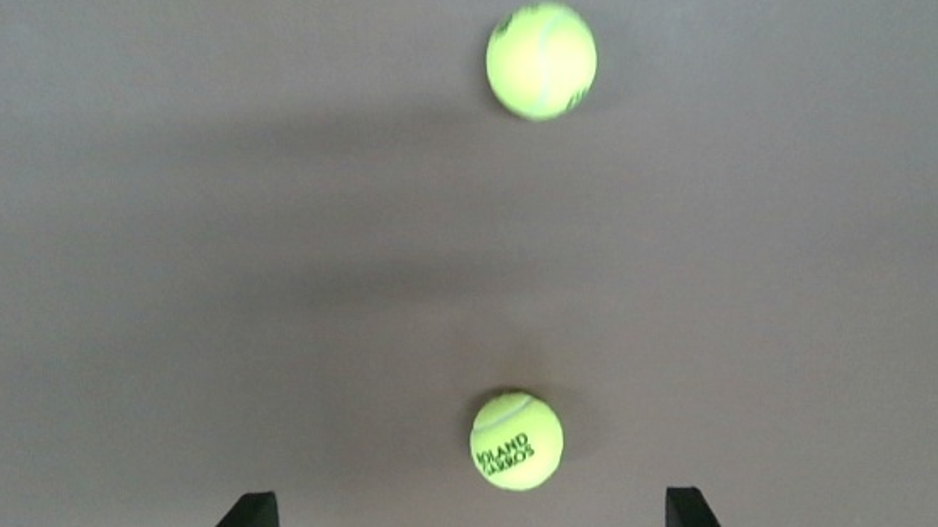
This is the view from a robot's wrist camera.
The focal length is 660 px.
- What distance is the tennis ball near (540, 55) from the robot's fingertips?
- 0.279 meters
